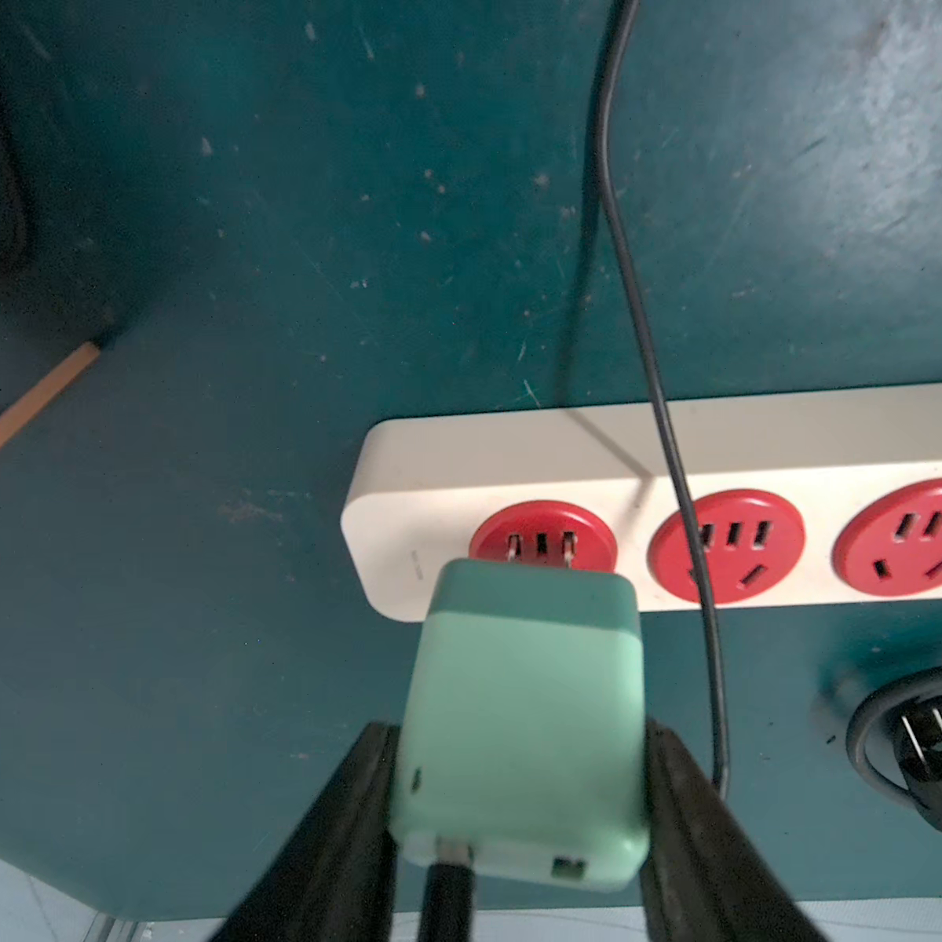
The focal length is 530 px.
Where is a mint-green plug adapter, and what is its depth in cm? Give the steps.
Pixel: (520, 747)
Edge pixels: (405, 709), (643, 736)
Size in the image = sqrt((643 - 405)^2 + (736 - 709)^2) = 240 px
Actual size: about 3.9 cm
Distance from the camera = focal length * actual size / size in the image = 530 * 3.9 / 240 = 8.6 cm
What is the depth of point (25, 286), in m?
0.120
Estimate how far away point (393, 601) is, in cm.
14.2
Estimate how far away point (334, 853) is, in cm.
7.1
